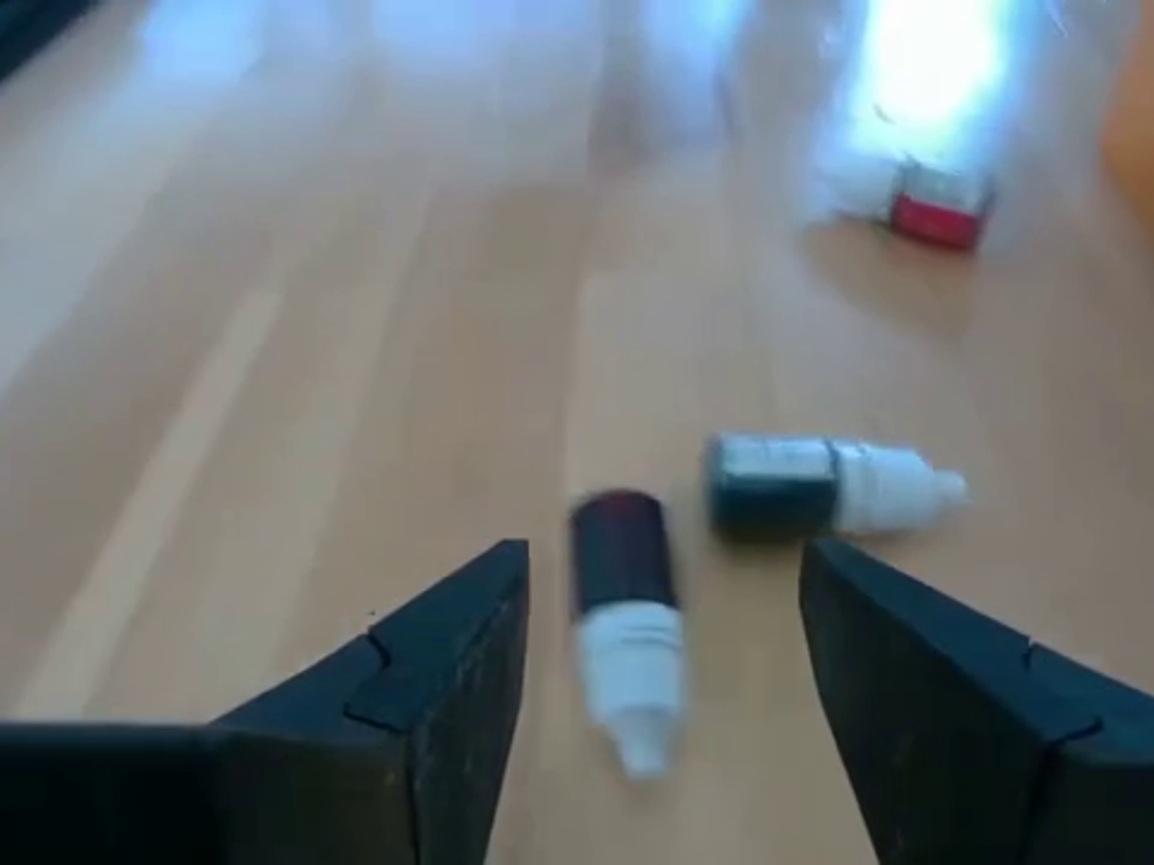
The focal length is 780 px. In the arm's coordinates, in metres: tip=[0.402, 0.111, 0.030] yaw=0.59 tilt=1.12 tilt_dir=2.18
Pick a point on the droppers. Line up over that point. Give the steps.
Droppers: pixel (628, 601)
Spot straight below the gripper: (643, 643)
Error right in the image ≈ -0.002 m
Error up in the image ≈ 0.006 m
Image right, in the arm's axes = (cos(yaw), sin(yaw)) = (cos(0.59), sin(0.59)) = (0.831, 0.556)
Image up, in the arm's axes = (-sin(yaw), cos(yaw)) = (-0.556, 0.831)
Move = error right × image right + error up × image up = -0.002 × (0.831, 0.556) + 0.006 × (-0.556, 0.831) = (-0.005, 0.004) m
New position = tip + move = (0.402, 0.111) + (-0.005, 0.004) = (0.397, 0.115) m
Distance to move = √((-0.005)² + 0.004²) = 0.006 m
Already lined up (within 0.02 m)? 0.006 < 0.02, so yes
